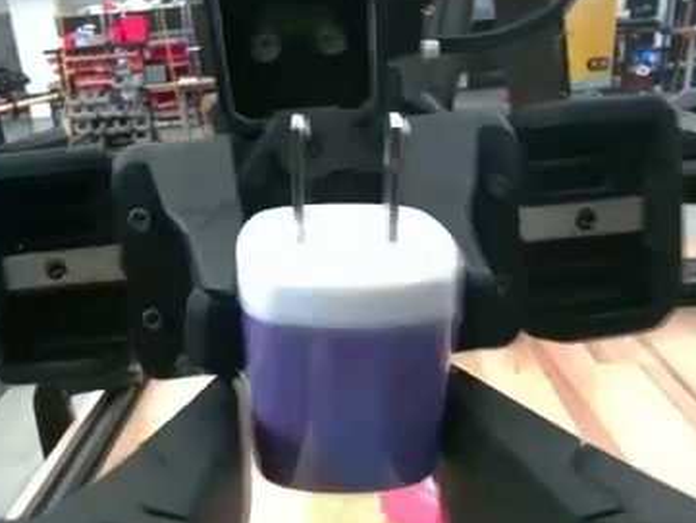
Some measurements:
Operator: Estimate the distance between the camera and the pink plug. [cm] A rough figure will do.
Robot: About 33 cm.
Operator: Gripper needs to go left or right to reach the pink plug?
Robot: Right.
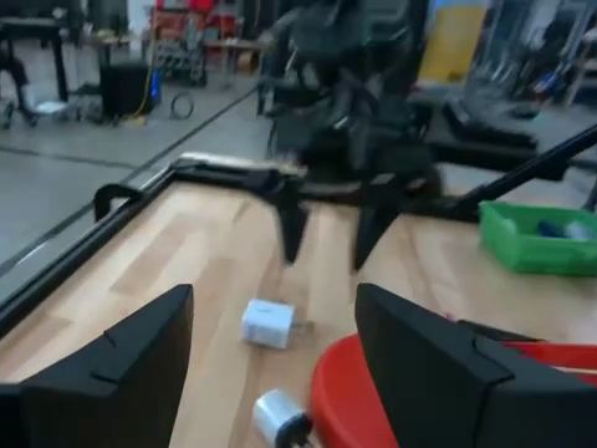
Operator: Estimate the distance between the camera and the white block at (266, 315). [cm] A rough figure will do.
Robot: About 38 cm.
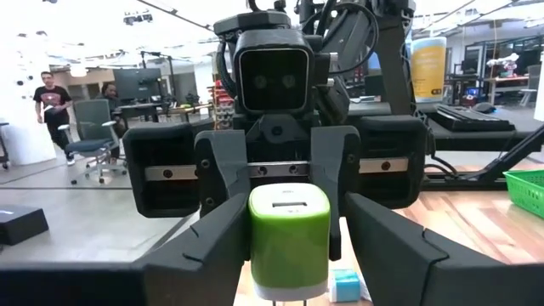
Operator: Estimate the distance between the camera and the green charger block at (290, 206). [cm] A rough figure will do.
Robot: About 9 cm.
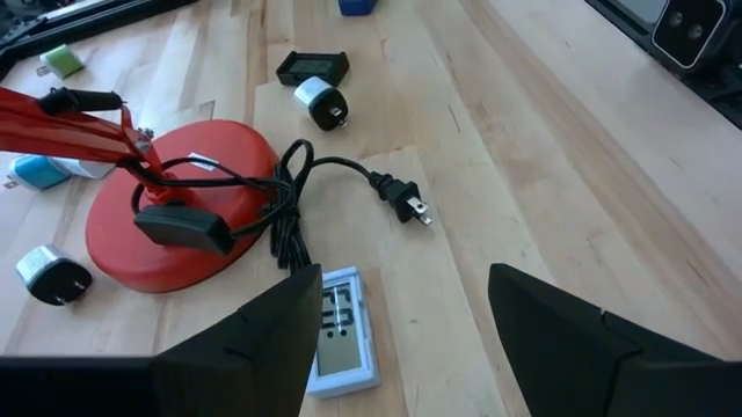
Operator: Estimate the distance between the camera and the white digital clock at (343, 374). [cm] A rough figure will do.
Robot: About 18 cm.
